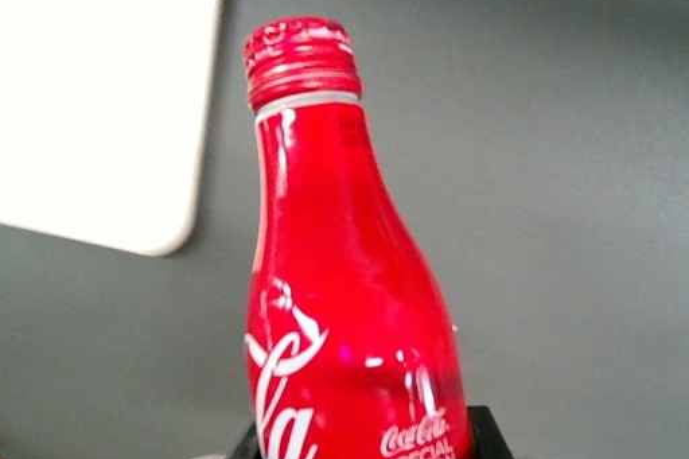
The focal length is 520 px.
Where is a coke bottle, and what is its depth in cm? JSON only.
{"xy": [354, 376], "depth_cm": 11.2}
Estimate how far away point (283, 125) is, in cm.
12.2
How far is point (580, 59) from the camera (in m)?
0.35
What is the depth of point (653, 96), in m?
0.35
